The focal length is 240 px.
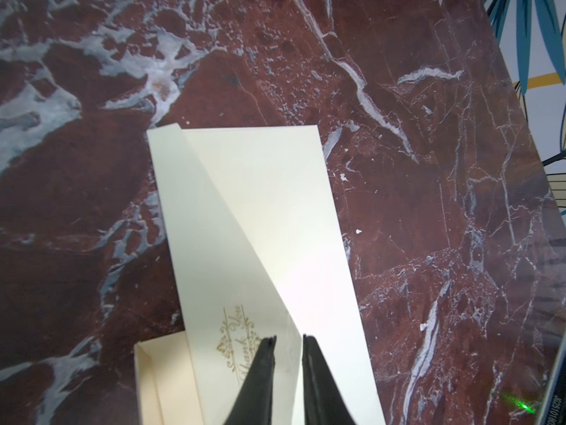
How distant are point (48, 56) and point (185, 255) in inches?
4.29

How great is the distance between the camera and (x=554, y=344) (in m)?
0.307

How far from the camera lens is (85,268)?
11.1cm

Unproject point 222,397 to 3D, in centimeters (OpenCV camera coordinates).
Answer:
(-3.1, 9.0, 12.4)

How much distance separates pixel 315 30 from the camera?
18.8 cm

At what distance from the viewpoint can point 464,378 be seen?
0.218m

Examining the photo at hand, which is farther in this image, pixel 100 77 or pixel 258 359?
pixel 100 77

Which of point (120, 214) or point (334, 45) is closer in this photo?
point (120, 214)

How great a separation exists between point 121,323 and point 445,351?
252 mm

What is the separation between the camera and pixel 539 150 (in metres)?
0.408

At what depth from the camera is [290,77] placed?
173mm

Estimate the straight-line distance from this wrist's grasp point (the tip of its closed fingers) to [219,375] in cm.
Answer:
5.5

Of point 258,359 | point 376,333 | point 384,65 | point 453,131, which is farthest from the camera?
point 453,131

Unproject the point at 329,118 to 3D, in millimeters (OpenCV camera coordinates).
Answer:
(36, -68, 184)

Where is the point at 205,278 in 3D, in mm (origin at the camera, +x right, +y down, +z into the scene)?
(-42, 33, 130)

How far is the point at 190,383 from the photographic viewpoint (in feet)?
0.395

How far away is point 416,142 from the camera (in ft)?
0.747

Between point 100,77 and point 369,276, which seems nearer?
point 100,77

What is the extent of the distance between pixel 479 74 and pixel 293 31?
27.7cm

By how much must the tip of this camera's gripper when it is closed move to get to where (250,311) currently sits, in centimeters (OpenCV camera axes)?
(-2.0, 0.3, 4.2)

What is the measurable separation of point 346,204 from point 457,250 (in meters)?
0.145

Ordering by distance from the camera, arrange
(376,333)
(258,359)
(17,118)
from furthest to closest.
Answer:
(376,333), (17,118), (258,359)

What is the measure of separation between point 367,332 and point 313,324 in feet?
0.161

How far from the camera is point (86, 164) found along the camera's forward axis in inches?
4.56

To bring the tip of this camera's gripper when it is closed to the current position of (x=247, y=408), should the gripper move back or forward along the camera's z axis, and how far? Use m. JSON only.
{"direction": "back", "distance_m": 0.033}

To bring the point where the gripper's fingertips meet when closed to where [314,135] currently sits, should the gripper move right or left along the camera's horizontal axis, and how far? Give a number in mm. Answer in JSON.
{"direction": "right", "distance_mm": 21}

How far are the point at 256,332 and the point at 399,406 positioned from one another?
0.449 feet
